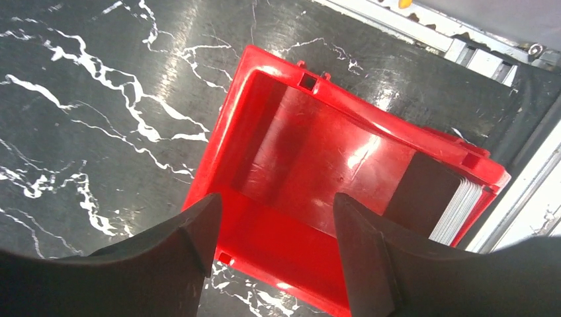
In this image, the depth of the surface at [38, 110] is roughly 25 cm.
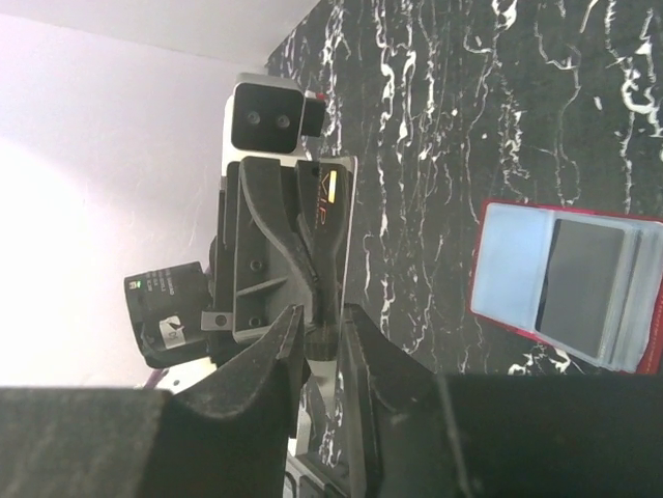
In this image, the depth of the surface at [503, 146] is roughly 38 cm.
